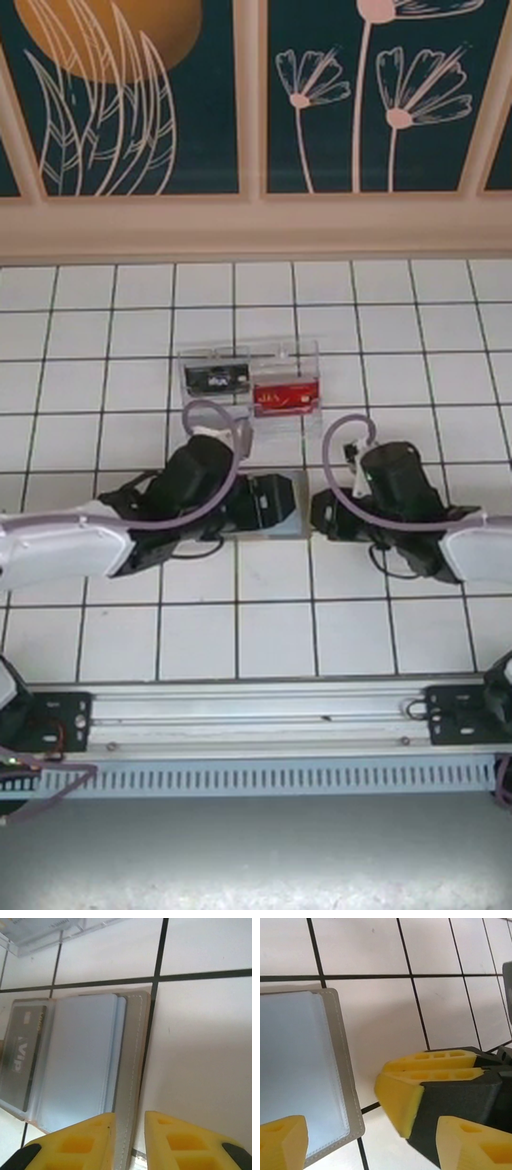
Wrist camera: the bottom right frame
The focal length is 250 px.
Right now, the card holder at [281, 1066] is 71 millimetres from the gripper tips.
